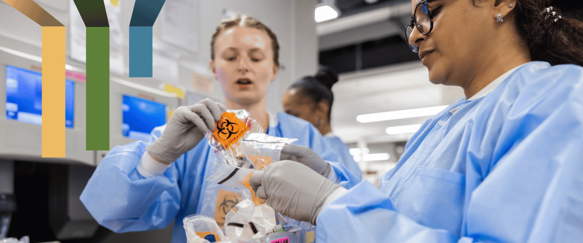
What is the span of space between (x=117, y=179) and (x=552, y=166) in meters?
1.11

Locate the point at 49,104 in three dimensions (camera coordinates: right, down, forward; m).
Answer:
(-0.71, -0.05, 1.11)

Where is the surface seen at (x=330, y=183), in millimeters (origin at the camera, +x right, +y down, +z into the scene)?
(84, 133, 803)

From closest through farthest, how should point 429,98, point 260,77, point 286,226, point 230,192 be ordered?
1. point 286,226
2. point 230,192
3. point 260,77
4. point 429,98

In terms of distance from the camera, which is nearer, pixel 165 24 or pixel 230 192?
pixel 230 192

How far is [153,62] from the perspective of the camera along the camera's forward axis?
209cm

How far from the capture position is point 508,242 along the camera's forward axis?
0.62m

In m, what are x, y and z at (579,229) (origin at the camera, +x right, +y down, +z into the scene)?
(0.46, 0.17, 0.60)

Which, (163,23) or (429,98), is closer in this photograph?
(163,23)

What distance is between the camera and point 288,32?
10.4 feet

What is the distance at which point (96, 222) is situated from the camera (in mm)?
1798

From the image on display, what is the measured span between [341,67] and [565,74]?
7291 millimetres

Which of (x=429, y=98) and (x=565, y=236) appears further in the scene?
(x=429, y=98)

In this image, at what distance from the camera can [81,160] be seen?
5.30 ft

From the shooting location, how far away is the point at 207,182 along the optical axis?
49.3 inches

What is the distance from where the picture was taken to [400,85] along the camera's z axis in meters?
7.79

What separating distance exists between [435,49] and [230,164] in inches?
23.3

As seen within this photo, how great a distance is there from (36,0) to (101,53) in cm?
67

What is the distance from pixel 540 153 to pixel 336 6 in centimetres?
335

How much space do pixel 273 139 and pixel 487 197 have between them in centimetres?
51

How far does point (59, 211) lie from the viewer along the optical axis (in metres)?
1.71

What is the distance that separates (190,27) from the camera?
2309mm

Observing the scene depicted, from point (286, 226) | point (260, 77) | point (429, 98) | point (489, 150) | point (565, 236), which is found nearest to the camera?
point (565, 236)
